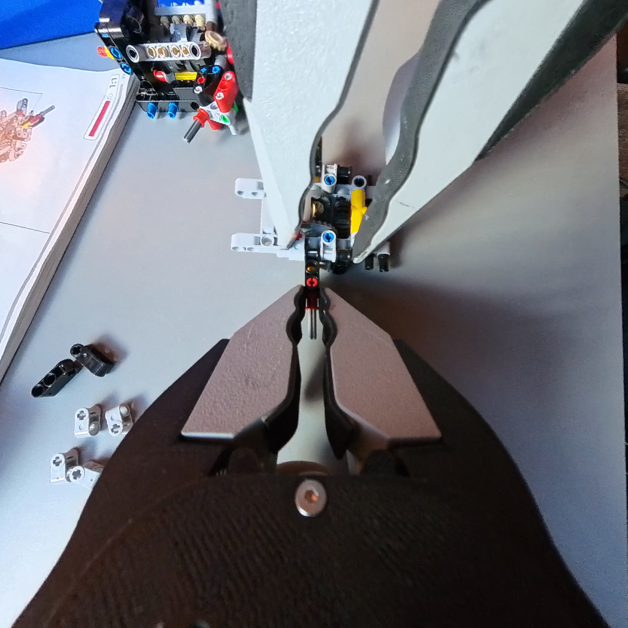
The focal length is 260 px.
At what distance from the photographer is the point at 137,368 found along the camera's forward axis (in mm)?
151

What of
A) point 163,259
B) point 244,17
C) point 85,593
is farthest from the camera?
point 163,259

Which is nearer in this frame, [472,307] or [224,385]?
[224,385]

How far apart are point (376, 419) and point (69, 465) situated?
0.17 meters

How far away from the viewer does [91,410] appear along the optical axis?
0.14 metres

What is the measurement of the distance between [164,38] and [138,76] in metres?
0.03

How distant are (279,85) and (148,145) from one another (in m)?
0.17

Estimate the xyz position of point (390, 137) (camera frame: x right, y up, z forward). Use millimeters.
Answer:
(33, 75, 113)

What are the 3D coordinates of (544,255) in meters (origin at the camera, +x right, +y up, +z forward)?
(0.133, 0.034, 0.152)

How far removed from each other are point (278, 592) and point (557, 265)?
0.638 ft

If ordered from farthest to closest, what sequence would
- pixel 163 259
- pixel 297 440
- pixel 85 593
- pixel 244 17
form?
1. pixel 163 259
2. pixel 297 440
3. pixel 244 17
4. pixel 85 593

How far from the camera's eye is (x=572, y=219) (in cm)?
15.6

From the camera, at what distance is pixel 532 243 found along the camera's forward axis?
0.15m

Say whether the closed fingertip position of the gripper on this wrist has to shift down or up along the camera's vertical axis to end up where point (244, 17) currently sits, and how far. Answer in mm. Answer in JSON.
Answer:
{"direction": "up", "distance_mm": 53}

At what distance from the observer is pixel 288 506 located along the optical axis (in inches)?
1.92

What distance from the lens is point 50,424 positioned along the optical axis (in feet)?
0.48

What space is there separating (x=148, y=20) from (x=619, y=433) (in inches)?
14.17

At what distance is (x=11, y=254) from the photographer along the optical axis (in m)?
0.16

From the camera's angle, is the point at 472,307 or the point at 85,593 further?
the point at 472,307

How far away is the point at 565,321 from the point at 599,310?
19 millimetres

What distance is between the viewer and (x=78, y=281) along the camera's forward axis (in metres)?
0.17

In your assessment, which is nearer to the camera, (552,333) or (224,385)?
(224,385)

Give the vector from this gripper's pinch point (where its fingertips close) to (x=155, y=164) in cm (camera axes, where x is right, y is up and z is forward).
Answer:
(-11.0, 8.9, 3.0)

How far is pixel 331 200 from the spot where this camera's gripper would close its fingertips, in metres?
0.05

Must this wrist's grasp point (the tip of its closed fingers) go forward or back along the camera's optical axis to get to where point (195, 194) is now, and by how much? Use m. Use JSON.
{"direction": "forward", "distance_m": 0.023}

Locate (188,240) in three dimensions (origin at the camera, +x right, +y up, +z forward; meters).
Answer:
(-0.080, 0.046, 0.168)

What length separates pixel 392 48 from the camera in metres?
0.19
